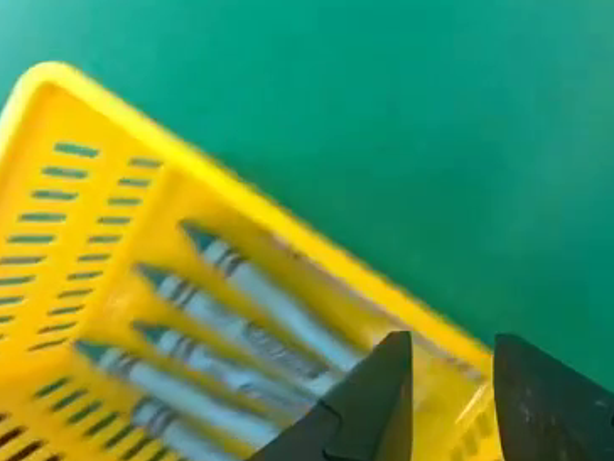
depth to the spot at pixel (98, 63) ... 195 mm.
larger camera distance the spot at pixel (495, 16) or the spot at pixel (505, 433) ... The spot at pixel (495, 16).
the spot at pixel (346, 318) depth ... 175 mm.
